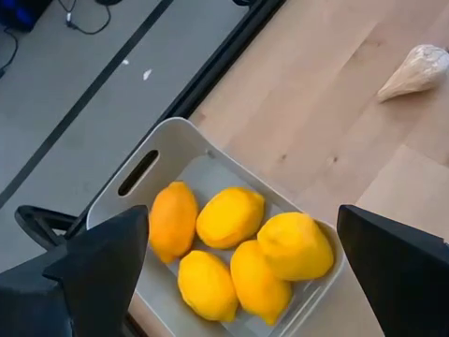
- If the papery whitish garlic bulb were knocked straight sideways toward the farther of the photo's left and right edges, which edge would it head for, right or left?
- Left.
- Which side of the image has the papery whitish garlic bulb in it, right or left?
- Right.
